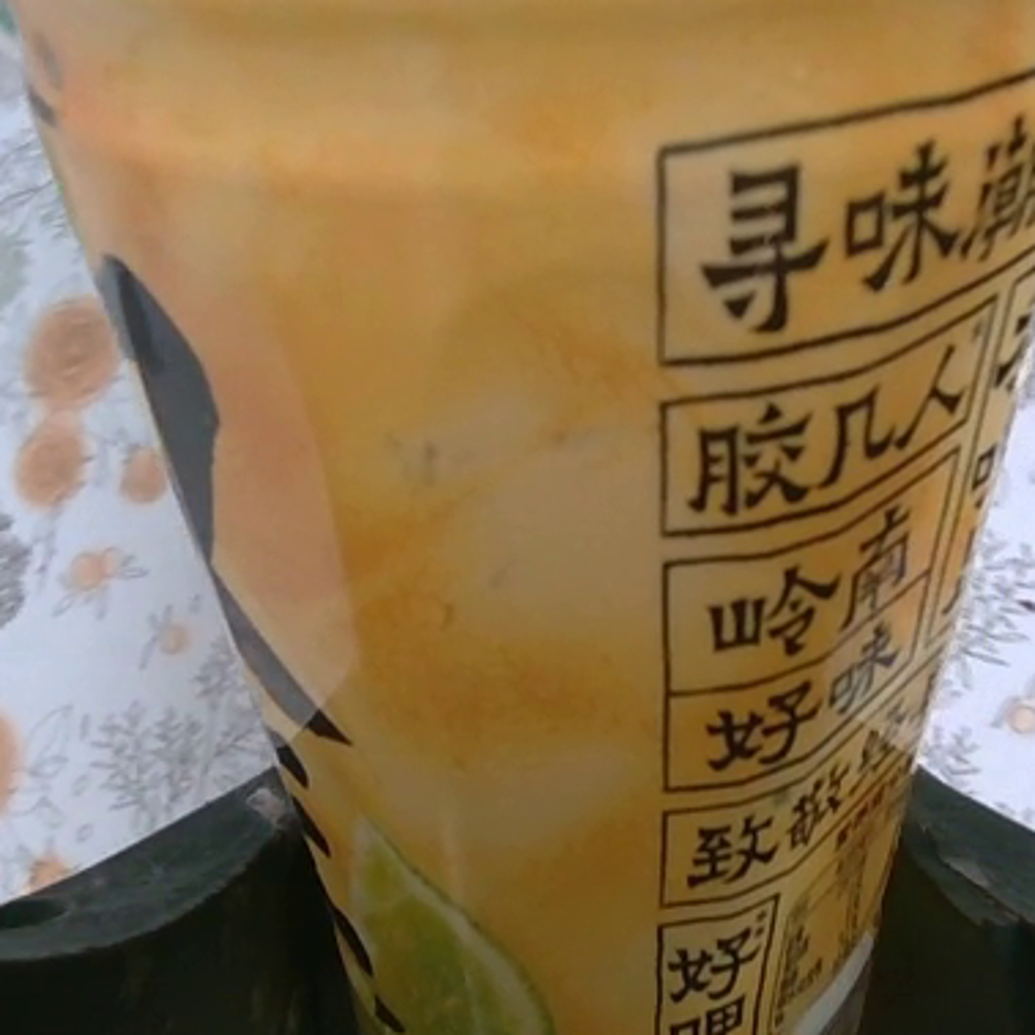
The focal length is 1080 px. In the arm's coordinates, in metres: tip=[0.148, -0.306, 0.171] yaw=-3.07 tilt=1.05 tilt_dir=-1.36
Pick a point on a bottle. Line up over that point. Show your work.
Bottle: pixel (559, 469)
Spot straight below the gripper: (609, 715)
Gap right in the image ≈ 0.024 m, ignoring height (the point only appears left of the landing spot because of the viewpoint)
Gap up in the image ≈ 0.007 m
Image right, in the arm's axes = (cos(yaw), sin(yaw)) = (cos(-3.07), sin(-3.07)) = (-0.997, -0.072)
Image up, in the arm's axes = (-sin(yaw), cos(yaw)) = (0.072, -0.997)
Move = gap right · image right + gap up · image up = 0.024 · (-0.997, -0.072) + 0.007 · (0.072, -0.997) = (-0.023, -0.009) m
Goal = tip + move = (0.148, -0.306) + (-0.023, -0.009) = (0.125, -0.315) m
Distance to move = √((-0.023)² + (-0.009)²) = 0.025 m
Lined up before the move (within 0.02 m)? 0.025 ≥ 0.02, so no
